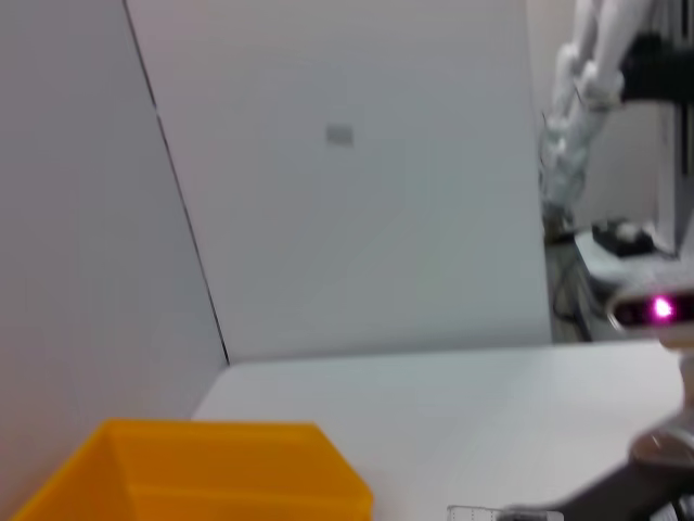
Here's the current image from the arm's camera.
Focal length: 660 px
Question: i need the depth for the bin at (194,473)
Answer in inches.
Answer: 20.7

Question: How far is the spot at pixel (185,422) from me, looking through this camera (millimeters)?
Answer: 517

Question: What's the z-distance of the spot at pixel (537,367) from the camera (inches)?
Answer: 28.2

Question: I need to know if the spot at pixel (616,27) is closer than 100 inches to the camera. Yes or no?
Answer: yes

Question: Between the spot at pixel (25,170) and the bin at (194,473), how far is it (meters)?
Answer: 0.274

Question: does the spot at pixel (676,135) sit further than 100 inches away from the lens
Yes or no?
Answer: no

